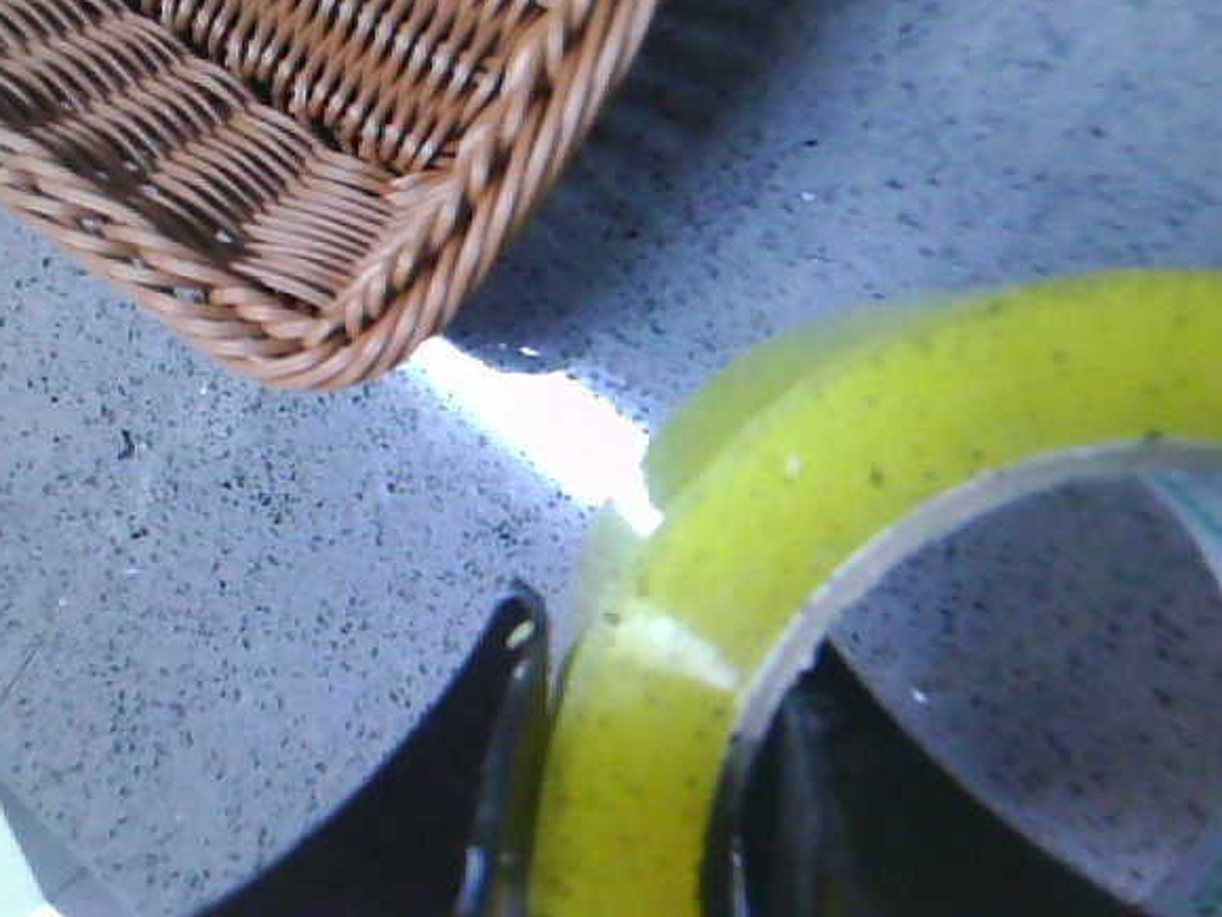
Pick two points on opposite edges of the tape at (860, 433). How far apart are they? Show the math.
True size ≈ 6.7 cm
Opposite edges: (546, 770), (1187, 273)
Size in the image = √((1187 − 546)² + (770 − 273)²) = 811 px
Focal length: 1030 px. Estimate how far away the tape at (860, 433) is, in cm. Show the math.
Depth = focal length × true size ÷ size in the image = 1030 × 6.7 ÷ 811 = 8.5 cm
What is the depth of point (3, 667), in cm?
27.7
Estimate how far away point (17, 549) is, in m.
0.28
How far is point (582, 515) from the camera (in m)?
0.24
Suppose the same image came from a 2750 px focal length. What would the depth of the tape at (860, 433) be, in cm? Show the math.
Depth = focal length × true size ÷ size in the image = 2750 × 6.7 ÷ 811 = 22.7 cm
